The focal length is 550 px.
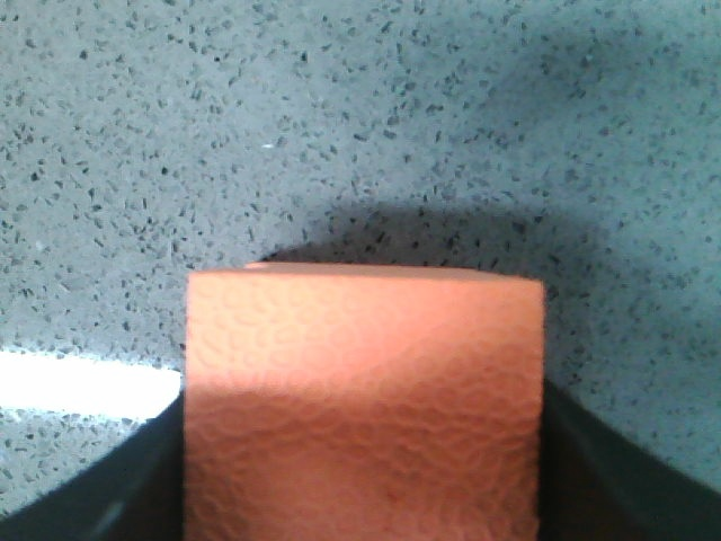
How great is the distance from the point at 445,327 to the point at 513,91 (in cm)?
9.1

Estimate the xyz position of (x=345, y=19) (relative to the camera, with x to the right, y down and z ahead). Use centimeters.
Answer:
(-0.5, -6.6, 15.4)

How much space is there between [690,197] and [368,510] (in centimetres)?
12.6

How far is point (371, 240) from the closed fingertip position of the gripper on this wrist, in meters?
0.05

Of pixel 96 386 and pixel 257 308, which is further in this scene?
pixel 96 386

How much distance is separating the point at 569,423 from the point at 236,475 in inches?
2.06

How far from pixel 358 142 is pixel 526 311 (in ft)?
0.26

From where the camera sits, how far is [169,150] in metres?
0.15

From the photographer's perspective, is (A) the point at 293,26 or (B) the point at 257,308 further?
(A) the point at 293,26

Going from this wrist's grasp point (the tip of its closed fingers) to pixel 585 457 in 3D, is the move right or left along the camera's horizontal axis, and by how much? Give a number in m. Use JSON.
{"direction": "right", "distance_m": 0.030}

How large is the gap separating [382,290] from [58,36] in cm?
12.4

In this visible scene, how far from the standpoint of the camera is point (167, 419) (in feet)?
0.30

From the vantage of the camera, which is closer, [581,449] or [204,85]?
[581,449]

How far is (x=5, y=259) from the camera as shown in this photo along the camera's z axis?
148 mm

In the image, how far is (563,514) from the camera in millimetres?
84

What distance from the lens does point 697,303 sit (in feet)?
0.50

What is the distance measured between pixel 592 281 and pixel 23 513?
137 millimetres

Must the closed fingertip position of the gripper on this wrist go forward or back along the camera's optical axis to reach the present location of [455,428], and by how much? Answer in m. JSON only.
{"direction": "back", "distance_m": 0.030}

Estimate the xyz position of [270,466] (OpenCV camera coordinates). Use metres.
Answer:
(-0.015, 0.032, 0.086)

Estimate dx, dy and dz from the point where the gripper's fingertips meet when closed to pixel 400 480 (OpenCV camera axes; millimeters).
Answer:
(5, 3, -31)

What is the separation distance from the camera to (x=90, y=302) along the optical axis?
148 mm

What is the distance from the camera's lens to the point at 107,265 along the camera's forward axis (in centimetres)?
14.9

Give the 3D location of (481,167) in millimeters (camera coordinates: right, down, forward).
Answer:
(32, -25, 154)

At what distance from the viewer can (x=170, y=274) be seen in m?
0.15

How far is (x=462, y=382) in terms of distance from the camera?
8.8 centimetres
